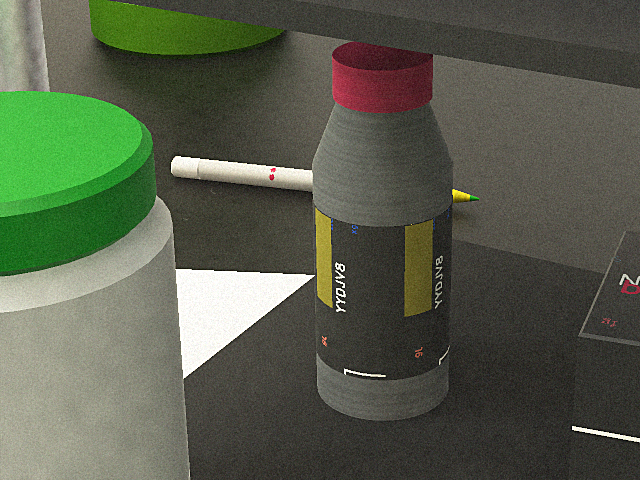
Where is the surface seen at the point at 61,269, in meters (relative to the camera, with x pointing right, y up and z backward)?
(-0.049, -0.006, -0.276)

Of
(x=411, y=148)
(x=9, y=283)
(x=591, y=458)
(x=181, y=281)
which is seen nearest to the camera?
(x=9, y=283)

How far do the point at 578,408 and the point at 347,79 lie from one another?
0.118 m

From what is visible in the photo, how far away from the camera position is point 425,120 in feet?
1.425

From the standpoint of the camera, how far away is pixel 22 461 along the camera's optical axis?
0.285 m

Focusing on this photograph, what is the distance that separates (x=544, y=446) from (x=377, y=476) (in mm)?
54

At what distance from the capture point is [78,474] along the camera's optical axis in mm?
291

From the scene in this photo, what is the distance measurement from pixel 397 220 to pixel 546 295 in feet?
0.404

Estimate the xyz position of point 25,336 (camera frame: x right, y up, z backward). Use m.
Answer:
(-0.055, -0.018, -0.274)

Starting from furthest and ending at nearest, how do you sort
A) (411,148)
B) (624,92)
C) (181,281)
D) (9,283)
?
(624,92)
(181,281)
(411,148)
(9,283)

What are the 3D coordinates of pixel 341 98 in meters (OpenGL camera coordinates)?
(0.006, 0.042, -0.432)

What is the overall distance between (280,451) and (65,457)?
0.169m

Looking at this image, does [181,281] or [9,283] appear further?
[181,281]

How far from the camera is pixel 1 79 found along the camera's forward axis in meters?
0.376

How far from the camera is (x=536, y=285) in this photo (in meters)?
0.546

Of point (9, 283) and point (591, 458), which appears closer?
point (9, 283)

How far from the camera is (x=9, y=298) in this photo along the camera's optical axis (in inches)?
10.70

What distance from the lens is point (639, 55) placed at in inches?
11.51

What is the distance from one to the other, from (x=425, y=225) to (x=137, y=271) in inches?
6.63

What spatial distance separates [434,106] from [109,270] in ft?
1.553

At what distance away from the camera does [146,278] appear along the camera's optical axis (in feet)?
0.946

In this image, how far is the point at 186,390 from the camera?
484mm

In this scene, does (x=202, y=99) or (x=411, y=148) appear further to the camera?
(x=202, y=99)
